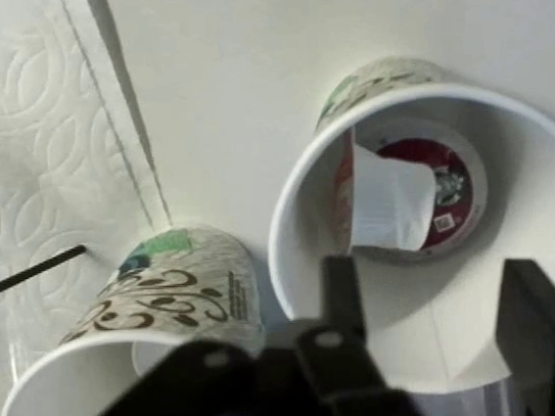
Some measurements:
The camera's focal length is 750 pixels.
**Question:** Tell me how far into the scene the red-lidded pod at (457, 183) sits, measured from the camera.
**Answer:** around 25.3 cm

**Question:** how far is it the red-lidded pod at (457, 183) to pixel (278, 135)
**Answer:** around 8.1 cm

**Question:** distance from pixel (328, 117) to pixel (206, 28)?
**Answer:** around 8.4 cm

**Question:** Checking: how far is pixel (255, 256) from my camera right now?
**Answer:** around 32.3 cm

